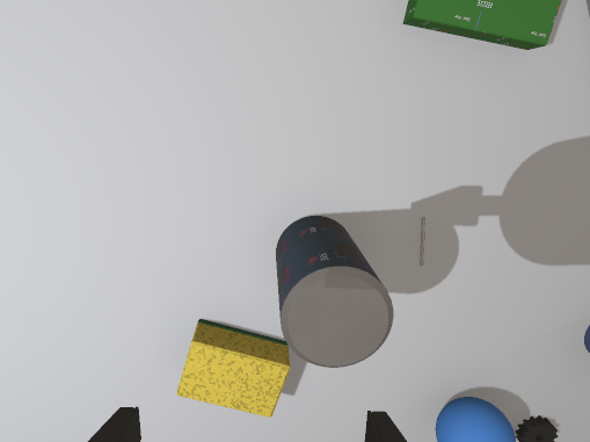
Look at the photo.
[request] Compare the can at pixel (329, 295) with the box at pixel (489, 0): which one is closer to the camera?
[reply] the can
[request] Compare the ball at pixel (475, 436) with the gear at pixel (536, 434): which one is closer to the camera?
[reply] the ball
[request] Compare pixel (66, 345) with pixel (317, 23): which one is closer to the camera?
[reply] pixel (317, 23)
[request] Depth of pixel (84, 362) from the viewer?
[reply] 14.1 inches
